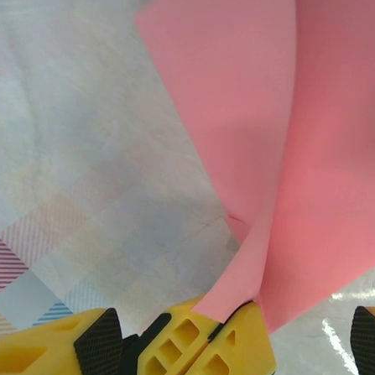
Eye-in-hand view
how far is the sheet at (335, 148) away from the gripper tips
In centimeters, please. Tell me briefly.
It's 7.3 centimetres.

